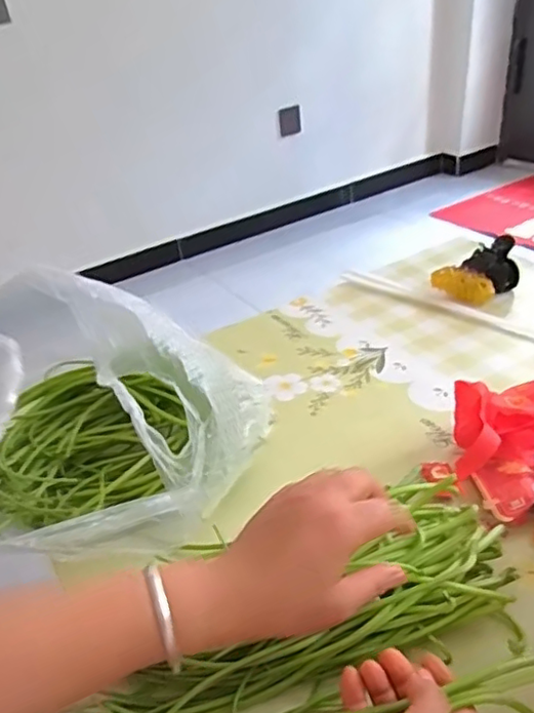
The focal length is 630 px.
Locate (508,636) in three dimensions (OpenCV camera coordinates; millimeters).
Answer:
(176, 202, 421)

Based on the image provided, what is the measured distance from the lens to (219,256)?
2663mm

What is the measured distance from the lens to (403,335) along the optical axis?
83.9 centimetres

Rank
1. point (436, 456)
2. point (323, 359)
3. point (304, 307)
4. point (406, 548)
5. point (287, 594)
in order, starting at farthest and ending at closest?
point (304, 307) → point (323, 359) → point (436, 456) → point (406, 548) → point (287, 594)

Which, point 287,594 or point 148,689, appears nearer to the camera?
point 287,594

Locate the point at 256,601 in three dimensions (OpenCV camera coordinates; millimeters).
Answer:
(-5, 137, 327)

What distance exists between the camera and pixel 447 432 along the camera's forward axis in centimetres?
65.0

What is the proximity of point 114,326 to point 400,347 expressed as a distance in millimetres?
388

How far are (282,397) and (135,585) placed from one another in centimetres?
42.8

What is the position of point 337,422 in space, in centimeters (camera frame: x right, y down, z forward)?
(7.7, 7.6, 68.3)

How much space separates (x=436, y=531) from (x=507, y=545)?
82mm

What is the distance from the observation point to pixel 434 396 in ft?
2.33

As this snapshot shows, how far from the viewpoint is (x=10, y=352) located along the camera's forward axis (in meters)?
0.47

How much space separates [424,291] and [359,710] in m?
0.66

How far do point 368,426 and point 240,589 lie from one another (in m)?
0.37

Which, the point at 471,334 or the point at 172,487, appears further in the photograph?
the point at 471,334

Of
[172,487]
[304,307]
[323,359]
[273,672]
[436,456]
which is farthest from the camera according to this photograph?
[304,307]

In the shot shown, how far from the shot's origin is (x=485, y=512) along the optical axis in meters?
0.53

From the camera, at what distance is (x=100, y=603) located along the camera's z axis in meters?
0.32

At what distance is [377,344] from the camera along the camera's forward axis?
32.40 inches

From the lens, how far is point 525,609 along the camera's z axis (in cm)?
44.3

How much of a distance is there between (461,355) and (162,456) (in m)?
0.42

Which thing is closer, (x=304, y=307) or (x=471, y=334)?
(x=471, y=334)
